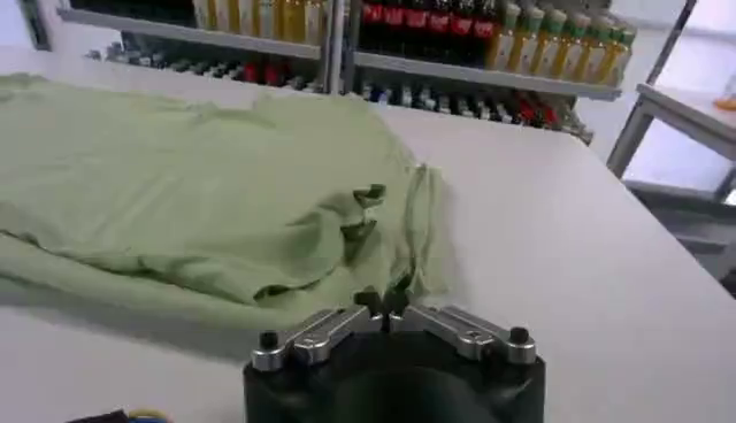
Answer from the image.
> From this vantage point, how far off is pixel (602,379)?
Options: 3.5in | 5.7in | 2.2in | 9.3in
9.3in
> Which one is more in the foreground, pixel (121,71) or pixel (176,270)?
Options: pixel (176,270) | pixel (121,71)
pixel (176,270)
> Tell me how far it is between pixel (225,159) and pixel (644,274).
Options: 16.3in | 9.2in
16.3in
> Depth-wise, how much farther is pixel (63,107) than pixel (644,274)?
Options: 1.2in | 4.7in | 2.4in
4.7in
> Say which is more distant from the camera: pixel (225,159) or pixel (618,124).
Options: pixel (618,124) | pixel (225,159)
pixel (618,124)
